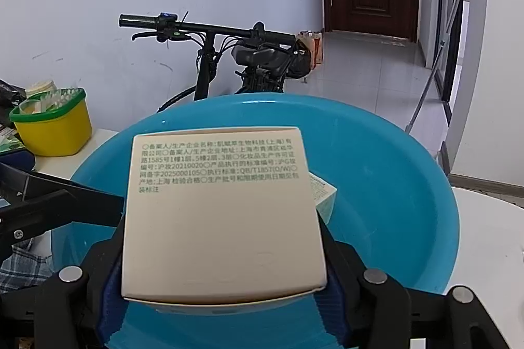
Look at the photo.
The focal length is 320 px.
**depth of the cream carton
A) 4.1cm
B) 8.9cm**
B

**Is the cream carton more than 13cm in width?
A) No
B) Yes**
A

